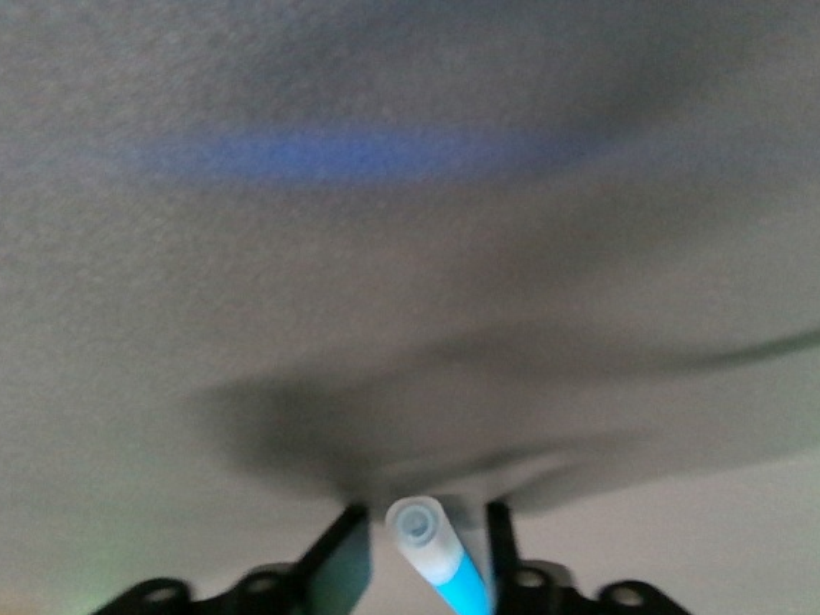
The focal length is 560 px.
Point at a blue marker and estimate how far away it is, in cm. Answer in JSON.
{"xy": [420, 525], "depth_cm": 14.2}
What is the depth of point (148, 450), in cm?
11.8
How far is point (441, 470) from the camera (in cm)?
13.5
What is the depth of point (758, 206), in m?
0.07
